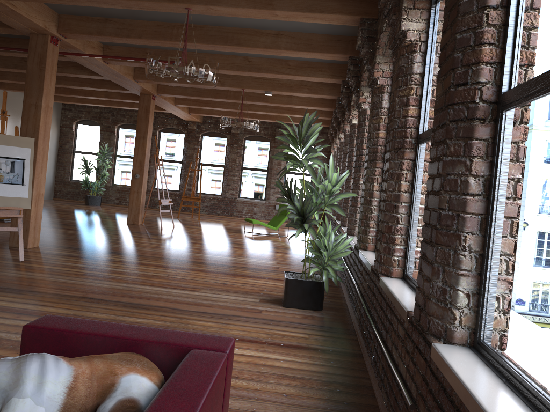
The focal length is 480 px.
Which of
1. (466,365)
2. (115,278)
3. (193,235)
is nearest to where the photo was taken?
(466,365)

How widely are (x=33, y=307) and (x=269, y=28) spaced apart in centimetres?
446

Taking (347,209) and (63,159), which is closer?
(347,209)

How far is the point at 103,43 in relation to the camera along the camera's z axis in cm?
814

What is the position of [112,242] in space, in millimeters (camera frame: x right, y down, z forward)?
(-2804, 1005, 8210)

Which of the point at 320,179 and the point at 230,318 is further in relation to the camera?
the point at 320,179

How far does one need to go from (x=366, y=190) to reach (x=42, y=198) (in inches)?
192

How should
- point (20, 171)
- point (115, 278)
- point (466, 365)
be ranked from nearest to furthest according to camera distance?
point (466, 365), point (115, 278), point (20, 171)

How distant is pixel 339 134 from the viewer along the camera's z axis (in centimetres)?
1073

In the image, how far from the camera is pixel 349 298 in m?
5.39

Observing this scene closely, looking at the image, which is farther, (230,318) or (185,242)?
(185,242)

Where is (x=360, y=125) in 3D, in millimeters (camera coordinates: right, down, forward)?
(1160, -797, 6442)

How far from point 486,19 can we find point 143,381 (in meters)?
1.92

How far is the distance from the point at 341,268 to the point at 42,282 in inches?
124

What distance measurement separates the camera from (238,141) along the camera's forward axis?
1587cm

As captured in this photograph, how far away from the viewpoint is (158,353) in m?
1.91

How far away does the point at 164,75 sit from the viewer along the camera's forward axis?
5.59 m

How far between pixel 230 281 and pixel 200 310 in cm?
143

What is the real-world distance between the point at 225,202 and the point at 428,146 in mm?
13128

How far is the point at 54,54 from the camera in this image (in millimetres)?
6988

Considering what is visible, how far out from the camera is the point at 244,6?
16.8 ft

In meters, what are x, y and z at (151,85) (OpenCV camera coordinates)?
(-2.80, -2.25, 10.81)

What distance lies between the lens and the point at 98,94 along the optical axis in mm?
12805
